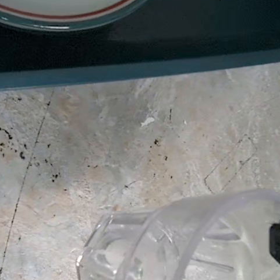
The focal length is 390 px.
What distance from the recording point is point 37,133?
0.909ft

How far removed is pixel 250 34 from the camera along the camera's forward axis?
32.5 centimetres

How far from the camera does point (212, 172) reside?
0.326m

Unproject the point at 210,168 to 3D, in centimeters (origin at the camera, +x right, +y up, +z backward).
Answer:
(6.0, -2.4, -32.5)

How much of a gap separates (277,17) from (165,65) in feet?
0.508

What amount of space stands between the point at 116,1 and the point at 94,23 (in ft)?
0.067

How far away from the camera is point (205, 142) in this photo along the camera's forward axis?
12.69 inches

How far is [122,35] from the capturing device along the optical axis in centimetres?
28.9

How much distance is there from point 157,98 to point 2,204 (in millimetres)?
134

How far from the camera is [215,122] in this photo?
0.325 metres

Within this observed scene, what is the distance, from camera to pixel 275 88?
13.54 inches

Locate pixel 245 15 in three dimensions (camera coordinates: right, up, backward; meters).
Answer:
(0.085, 0.089, -0.324)

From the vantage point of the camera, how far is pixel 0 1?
225 millimetres

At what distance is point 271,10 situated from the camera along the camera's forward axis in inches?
13.05

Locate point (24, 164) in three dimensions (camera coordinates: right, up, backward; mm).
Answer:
(-79, -18, -274)
